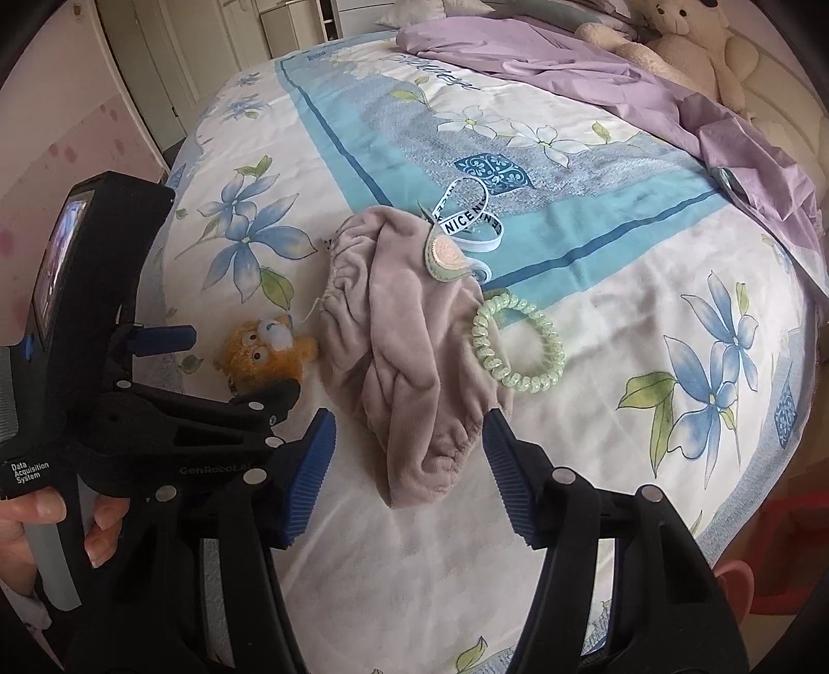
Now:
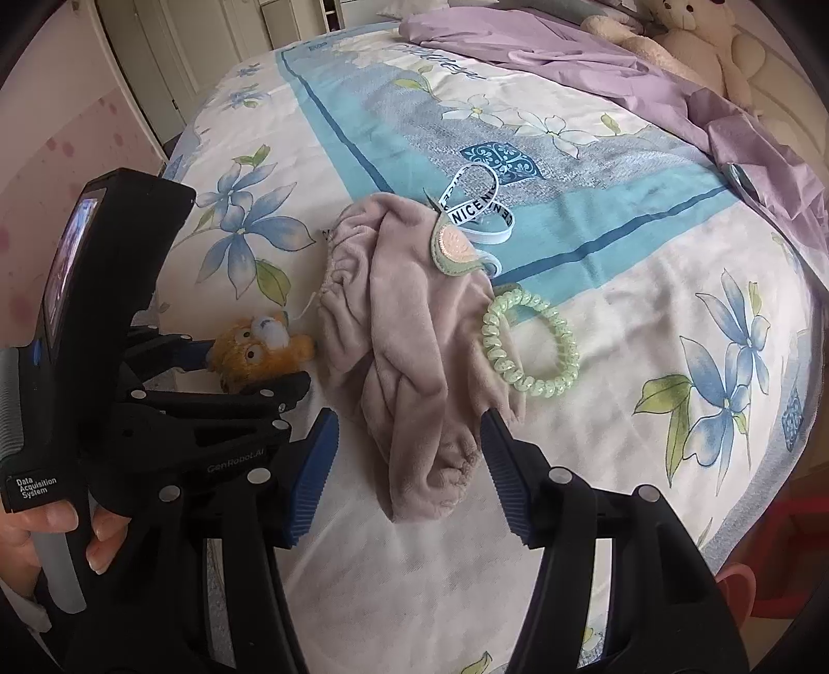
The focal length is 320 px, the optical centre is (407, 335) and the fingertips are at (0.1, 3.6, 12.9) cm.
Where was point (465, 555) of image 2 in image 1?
[459, 540]
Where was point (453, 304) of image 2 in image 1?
[445, 307]
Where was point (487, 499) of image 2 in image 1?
[478, 486]
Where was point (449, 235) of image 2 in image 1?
[442, 244]
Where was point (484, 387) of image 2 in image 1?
[474, 383]
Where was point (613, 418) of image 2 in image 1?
[598, 412]
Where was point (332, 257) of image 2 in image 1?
[334, 265]
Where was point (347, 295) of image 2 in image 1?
[349, 300]
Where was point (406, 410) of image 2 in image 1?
[402, 403]
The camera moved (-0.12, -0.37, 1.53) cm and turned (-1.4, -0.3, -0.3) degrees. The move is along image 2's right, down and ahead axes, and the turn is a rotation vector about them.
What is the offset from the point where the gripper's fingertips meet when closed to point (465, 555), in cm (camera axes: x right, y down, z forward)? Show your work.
In image 1: (459, 540)
Lens distortion: too large to triangulate
Estimated depth ≈ 12.5 cm
Right of the camera ≈ 2.8 cm
Down from the camera ≈ 10.6 cm
Offset = (right, down, depth) − fingertips = (2.8, 10.6, 12.5) − (0.1, 3.6, 12.9) = (2.7, 7.0, -0.4) cm
Between the fingers? no
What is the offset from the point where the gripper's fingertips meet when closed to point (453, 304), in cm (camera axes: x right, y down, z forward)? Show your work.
In image 1: (445, 307)
Lens distortion: small
Without the rotation = (445, 307) rotated by (1.4, 0.3, 0.3) degrees = (447, 299)
Parallax in x = 447 − 453 = -6 px, too small to triangulate
Estimated depth ≈ 16.5 cm
Right of the camera = (x − centre x) × depth / focal length = (453 − 407) × 16.5 / 320 = 2.4 cm
Down from the camera = (y − centre y) × depth / focal length = (304 − 335) × 16.5 / 320 = -1.6 cm
Offset = (right, down, depth) − fingertips = (2.4, -1.6, 16.5) − (0.1, 3.6, 12.9) = (2.3, -5.2, 3.6) cm
Between the fingers? no
